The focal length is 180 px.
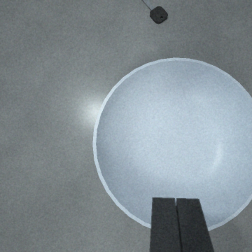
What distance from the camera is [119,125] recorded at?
202 millimetres

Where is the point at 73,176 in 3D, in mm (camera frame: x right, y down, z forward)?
(-56, 56, 214)

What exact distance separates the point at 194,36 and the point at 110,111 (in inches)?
6.11

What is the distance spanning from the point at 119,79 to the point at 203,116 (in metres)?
0.11

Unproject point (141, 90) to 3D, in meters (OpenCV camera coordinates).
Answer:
(0.018, -0.040, 0.203)

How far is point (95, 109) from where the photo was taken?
22.6cm

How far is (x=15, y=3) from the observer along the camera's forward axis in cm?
26.1

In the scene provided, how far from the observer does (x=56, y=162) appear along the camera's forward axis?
8.62 inches

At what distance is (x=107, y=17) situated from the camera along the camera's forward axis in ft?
0.81

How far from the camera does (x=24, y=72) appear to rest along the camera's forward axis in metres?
0.24

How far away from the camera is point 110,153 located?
0.19 meters

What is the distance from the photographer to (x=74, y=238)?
0.665 feet

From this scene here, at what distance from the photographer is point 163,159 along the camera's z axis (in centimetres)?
20.4

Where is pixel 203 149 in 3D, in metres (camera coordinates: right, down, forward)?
(0.091, 0.028, 0.201)

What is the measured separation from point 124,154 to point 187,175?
0.07 metres
